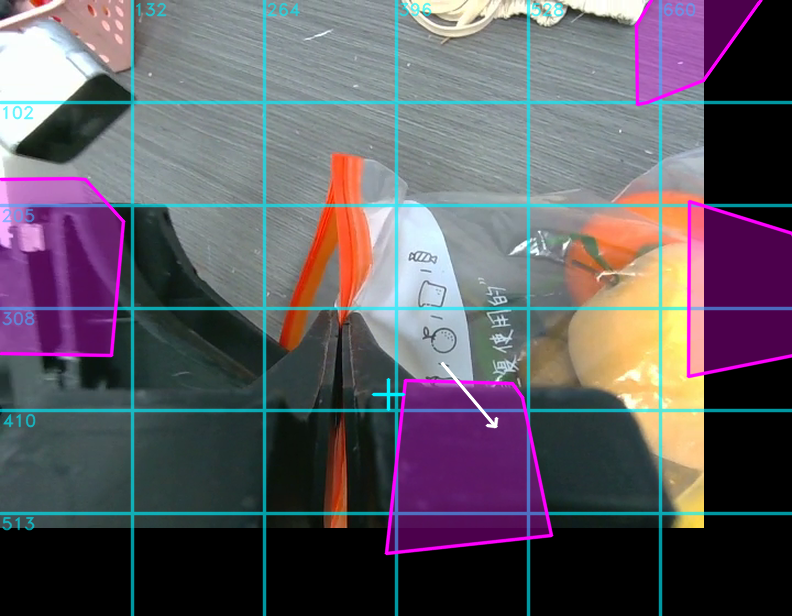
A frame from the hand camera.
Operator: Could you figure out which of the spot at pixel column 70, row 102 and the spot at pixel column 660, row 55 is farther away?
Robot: The spot at pixel column 660, row 55 is more distant.
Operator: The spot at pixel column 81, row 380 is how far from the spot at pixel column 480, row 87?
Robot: The distance is about 297 millimeters.
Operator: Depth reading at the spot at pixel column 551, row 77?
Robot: Its depth is about 294 millimeters.
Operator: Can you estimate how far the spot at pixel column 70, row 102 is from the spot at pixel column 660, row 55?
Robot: It comes to 337 millimeters.
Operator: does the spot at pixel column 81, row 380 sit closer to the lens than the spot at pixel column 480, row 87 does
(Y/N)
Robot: Y
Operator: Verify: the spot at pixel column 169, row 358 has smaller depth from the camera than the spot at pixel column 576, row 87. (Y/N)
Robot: Y
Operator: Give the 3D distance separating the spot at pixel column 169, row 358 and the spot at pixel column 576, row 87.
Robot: It comes to 299 millimeters.
